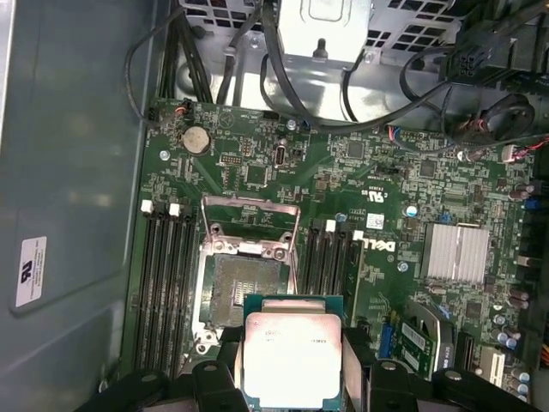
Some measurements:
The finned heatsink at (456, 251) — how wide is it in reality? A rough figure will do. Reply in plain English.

Measured across, the finned heatsink at (456, 251) comes to 2 inches.

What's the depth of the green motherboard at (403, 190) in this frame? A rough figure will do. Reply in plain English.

The distance from the camera to the green motherboard at (403, 190) comes out to 11 inches.

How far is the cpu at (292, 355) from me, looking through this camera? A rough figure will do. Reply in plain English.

The cpu at (292, 355) has a depth from the camera of 6 inches.

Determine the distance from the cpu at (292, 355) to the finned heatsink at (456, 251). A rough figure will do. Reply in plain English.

The finned heatsink at (456, 251) lies at a distance from the cpu at (292, 355) of about 7 inches.

